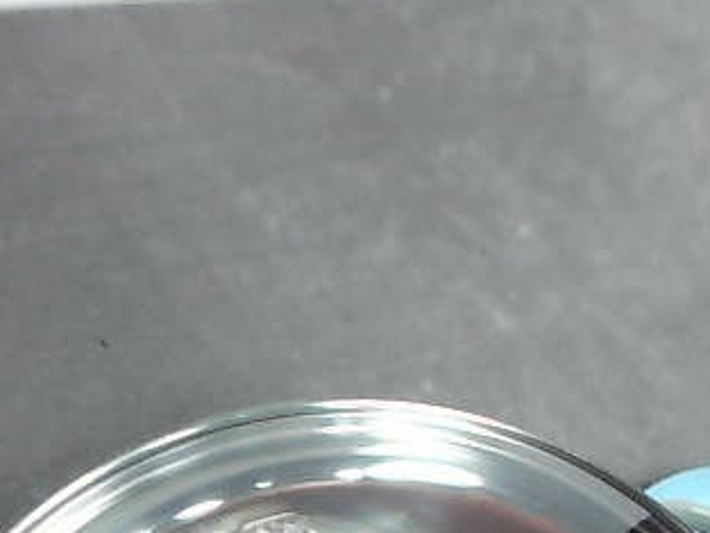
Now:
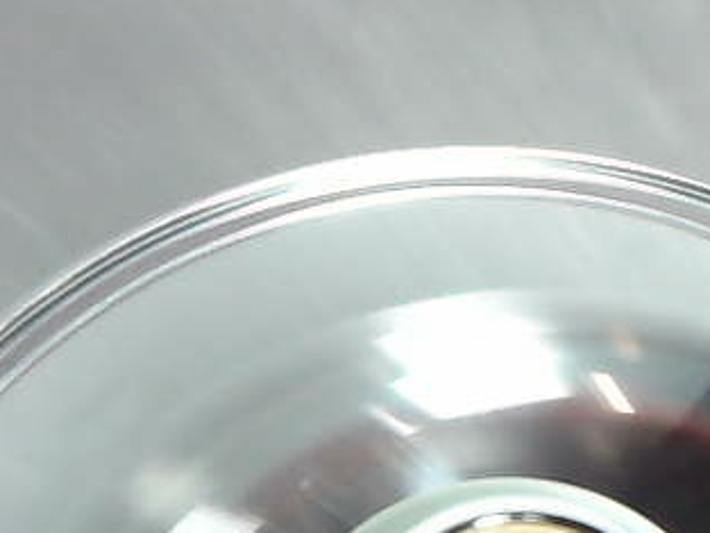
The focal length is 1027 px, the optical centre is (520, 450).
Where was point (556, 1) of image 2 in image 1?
[415, 203]
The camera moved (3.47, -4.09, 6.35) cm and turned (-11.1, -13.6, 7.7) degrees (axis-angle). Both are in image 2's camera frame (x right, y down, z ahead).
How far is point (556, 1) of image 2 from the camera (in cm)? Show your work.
In image 1: (415, 203)
Lens distortion: small
Without the rotation = (415, 203) rotated by (11.1, 13.6, -7.7) degrees = (613, -20)
Shift in x = 613 - 556 = 57 px
Pixels from centre = 613 - 520 = 93 px
Depth = (focal length × move right - pixels from centre × move ahead) / shift = (1027 × 3.47 - 93 × 6.35) / 57 = (3563.69 - 590.55) / 57 = 2973.14 / 57 = 52.2 cm
